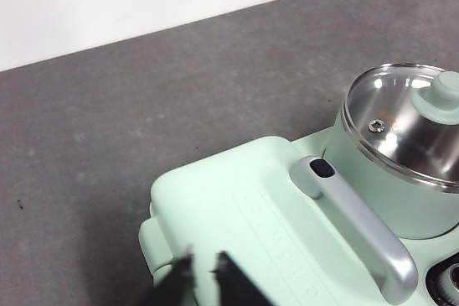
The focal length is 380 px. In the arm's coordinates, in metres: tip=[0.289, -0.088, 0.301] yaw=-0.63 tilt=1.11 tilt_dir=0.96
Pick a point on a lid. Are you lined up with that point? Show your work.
Lid: at (404, 110)
Spot straight below the gripper: below the picture
Error right in the picture: about 0.184 m
Error up in the picture: about 0.232 m
Picture right, in the arm's axes = (cos(yaw), sin(yaw)) = (cos(-0.63), sin(-0.63)) = (0.808, -0.589)
Picture up, in the arm's axes = (-sin(yaw), cos(yaw)) = (0.589, 0.808)
Move = error right * picture right + error up * picture up = 0.184 * (0.808, -0.589) + 0.232 * (0.589, 0.808) = (0.285, 0.079) m
Goal = tip + move = (0.289, -0.088) + (0.285, 0.079) = (0.574, -0.009) m
Length of the move = sqrt(0.285^2 + 0.079^2) = 0.296 m
Lined up (within 0.02 m)? 0.296 >= 0.02, so no
